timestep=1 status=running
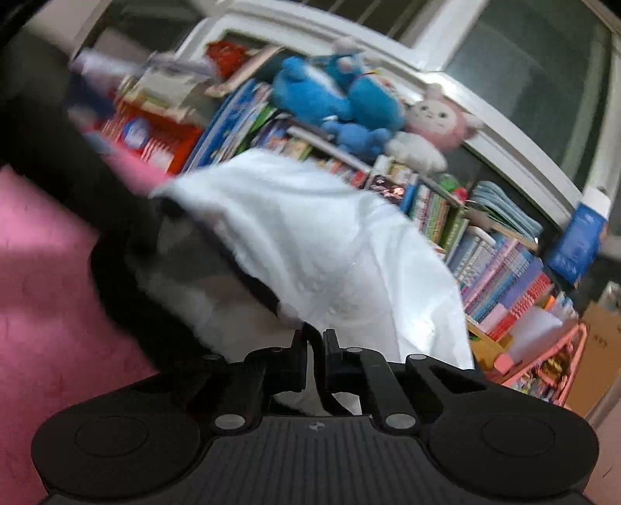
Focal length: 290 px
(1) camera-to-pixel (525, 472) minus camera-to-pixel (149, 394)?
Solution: -2.9 centimeters
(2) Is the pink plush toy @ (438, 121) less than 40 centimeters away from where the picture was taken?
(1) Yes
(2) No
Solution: (2)
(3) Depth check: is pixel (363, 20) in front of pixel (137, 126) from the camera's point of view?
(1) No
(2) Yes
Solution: (1)
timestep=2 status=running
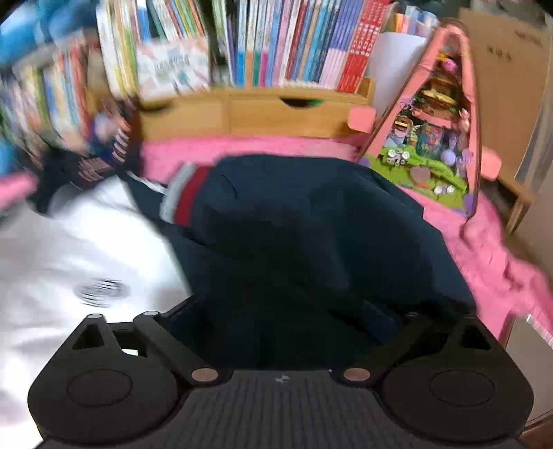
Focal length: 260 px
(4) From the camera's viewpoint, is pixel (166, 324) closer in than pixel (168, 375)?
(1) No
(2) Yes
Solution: (1)
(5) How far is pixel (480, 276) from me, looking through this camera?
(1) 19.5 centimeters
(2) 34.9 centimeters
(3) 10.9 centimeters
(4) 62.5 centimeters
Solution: (1)
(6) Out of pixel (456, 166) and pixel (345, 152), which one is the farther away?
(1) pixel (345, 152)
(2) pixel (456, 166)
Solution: (1)
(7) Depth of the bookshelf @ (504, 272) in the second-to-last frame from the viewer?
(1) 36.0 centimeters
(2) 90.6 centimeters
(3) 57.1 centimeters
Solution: (3)
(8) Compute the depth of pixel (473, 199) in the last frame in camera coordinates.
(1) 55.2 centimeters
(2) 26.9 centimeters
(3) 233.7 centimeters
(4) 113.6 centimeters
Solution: (2)
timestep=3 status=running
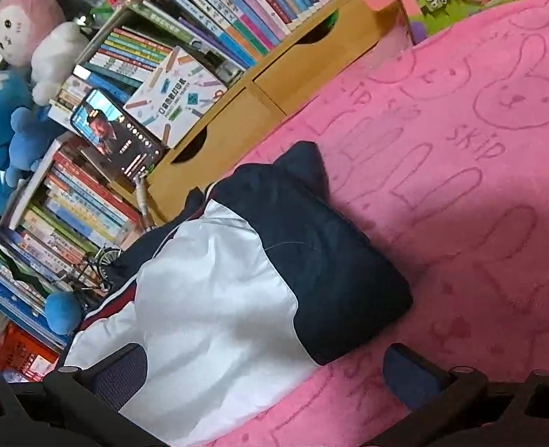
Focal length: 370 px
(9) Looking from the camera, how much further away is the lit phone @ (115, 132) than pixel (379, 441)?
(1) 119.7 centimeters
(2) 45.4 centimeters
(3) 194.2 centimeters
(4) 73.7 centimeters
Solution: (2)
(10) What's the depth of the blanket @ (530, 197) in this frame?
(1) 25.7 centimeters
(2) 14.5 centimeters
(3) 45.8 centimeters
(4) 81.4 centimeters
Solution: (2)
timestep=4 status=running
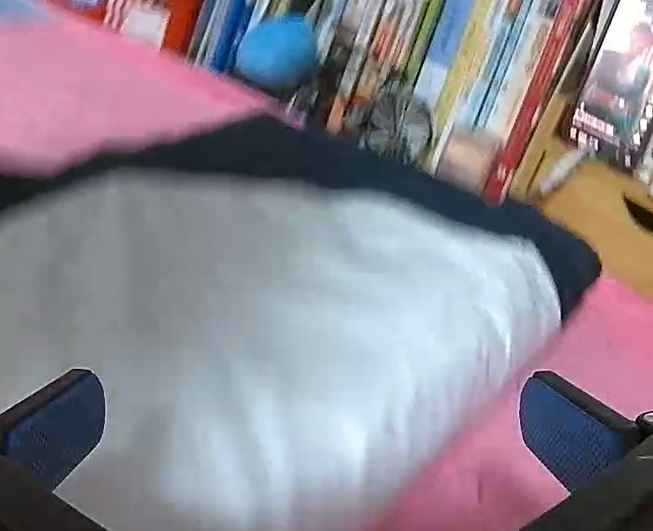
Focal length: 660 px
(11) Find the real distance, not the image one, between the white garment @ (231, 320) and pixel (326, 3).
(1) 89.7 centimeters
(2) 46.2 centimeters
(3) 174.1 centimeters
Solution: (2)
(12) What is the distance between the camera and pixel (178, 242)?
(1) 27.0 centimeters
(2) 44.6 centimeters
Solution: (1)
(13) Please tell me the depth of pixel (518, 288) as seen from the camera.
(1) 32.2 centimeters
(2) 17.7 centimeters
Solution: (1)
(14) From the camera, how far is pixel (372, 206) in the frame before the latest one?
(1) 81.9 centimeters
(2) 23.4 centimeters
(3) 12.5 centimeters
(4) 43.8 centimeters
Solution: (2)
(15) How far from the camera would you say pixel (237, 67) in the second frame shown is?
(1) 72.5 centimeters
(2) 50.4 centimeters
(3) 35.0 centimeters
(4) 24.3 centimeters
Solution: (3)
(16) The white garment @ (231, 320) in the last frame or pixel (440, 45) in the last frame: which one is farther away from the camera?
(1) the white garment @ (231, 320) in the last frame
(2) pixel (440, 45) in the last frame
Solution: (2)
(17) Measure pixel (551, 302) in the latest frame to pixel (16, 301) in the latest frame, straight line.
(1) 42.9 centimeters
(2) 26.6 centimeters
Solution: (2)
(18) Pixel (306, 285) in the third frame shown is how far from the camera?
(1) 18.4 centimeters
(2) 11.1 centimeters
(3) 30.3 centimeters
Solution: (1)
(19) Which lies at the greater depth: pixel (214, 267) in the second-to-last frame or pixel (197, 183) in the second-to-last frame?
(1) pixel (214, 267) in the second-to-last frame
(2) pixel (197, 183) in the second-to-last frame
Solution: (2)
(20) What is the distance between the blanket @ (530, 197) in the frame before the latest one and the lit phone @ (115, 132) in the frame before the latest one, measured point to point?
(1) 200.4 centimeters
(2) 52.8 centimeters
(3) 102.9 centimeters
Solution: (2)
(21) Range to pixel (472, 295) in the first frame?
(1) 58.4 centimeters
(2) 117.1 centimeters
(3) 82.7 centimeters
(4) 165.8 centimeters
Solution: (1)
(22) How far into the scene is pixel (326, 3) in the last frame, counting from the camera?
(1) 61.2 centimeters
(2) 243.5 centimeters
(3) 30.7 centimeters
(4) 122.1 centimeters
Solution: (1)
